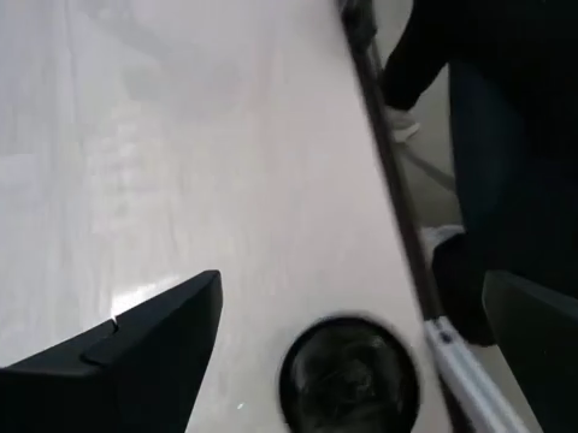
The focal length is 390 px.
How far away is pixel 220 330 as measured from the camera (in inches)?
13.15

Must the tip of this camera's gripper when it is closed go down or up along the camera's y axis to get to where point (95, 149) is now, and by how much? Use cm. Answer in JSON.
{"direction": "up", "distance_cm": 8.0}

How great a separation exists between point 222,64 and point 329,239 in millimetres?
210

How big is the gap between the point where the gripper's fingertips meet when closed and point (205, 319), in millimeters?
41

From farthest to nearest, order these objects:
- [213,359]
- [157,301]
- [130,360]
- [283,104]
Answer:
1. [283,104]
2. [213,359]
3. [157,301]
4. [130,360]

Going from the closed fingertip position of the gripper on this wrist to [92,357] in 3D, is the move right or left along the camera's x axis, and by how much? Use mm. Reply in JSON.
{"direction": "left", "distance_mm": 49}

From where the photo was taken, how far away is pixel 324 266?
35.9cm

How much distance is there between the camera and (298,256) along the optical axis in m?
0.36

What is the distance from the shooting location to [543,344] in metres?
0.08

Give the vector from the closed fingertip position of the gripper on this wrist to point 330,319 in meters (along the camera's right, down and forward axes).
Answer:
(0.019, 0.072, 0.236)

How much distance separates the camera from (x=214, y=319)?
0.334 ft

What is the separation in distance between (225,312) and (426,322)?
183 millimetres

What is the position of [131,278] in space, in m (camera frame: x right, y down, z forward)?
(-0.131, 0.052, 0.336)

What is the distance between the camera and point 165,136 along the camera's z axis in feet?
1.23

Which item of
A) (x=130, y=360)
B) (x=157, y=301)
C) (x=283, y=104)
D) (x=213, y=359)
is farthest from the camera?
(x=283, y=104)

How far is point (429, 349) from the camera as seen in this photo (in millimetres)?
347

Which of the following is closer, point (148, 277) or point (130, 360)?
point (130, 360)

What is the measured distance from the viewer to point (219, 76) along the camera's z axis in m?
0.40

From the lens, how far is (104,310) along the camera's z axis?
0.33 meters

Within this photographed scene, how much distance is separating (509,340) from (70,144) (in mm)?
378

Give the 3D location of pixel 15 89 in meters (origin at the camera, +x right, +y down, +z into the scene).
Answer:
(-0.245, -0.114, 0.367)

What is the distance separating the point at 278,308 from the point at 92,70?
28.5 centimetres

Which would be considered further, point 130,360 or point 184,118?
point 184,118

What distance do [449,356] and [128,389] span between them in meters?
0.31

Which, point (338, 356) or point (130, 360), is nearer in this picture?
point (130, 360)

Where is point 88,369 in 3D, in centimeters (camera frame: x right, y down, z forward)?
(-2.9, 2.2, 5.8)

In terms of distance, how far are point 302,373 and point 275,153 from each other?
204mm
